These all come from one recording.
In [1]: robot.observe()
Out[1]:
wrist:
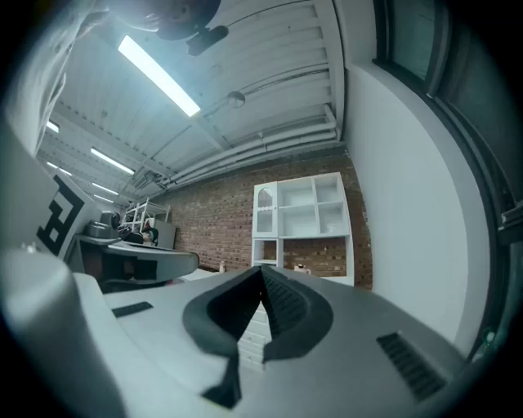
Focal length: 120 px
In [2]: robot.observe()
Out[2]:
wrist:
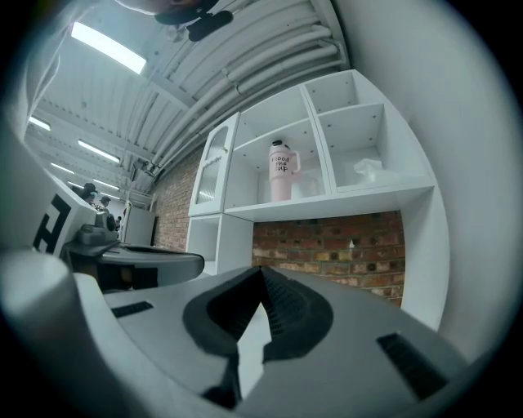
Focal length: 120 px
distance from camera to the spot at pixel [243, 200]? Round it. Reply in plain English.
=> Estimated at 0.6 m.
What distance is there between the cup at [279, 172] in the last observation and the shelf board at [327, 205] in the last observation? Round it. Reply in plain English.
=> Estimated: 0.2 m.
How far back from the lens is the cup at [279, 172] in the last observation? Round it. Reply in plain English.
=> Approximately 0.4 m.
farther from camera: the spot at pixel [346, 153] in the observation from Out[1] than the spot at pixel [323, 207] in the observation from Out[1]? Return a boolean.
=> True
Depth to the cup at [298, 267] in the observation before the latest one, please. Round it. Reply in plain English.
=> It's roughly 0.9 m from the lens.
